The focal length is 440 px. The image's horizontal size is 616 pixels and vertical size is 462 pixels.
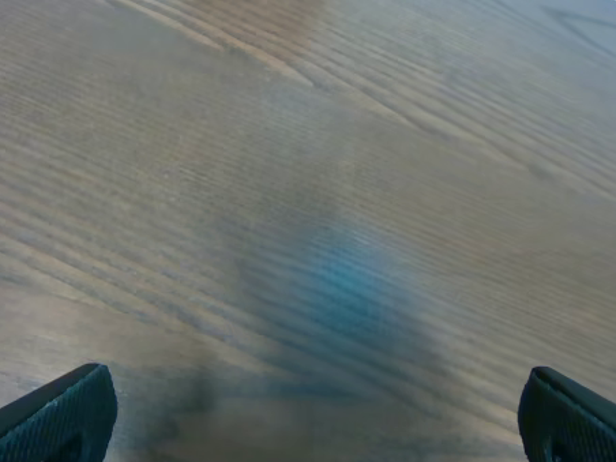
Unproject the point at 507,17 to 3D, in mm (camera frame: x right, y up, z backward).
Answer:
(189, 203, -415)

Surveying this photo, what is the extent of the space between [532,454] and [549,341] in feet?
0.552

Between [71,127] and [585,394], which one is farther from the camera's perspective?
[71,127]

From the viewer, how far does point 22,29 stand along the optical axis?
251mm

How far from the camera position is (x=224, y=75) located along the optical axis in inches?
10.78

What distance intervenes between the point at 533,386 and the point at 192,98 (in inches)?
9.02

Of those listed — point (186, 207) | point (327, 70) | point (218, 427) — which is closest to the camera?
point (218, 427)

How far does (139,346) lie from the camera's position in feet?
0.594

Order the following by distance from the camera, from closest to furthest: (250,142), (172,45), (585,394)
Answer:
(585,394) → (250,142) → (172,45)

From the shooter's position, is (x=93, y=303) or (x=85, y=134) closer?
(x=93, y=303)

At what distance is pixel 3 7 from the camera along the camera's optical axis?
25.5cm

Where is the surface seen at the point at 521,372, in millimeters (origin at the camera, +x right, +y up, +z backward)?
(108, -72, -221)

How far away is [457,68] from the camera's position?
34.7 cm

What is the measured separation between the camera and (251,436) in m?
0.175

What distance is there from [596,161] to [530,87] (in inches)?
3.15

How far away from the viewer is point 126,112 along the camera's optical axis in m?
0.240

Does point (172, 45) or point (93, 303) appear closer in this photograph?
point (93, 303)

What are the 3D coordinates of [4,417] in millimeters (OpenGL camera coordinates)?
(-47, -29, -69)

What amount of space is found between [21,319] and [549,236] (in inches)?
11.31

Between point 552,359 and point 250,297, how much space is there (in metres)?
0.162

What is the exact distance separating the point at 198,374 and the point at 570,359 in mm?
193

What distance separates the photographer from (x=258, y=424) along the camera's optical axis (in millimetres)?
178

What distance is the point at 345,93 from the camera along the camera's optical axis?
0.296 metres
